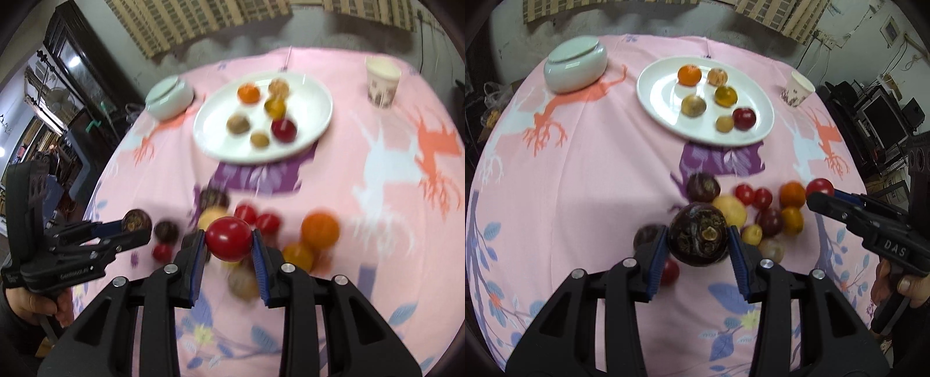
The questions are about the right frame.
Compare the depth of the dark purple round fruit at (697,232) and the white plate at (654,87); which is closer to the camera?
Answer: the dark purple round fruit
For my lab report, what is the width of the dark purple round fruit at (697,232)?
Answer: 3.8 cm
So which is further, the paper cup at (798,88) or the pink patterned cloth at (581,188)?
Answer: the paper cup
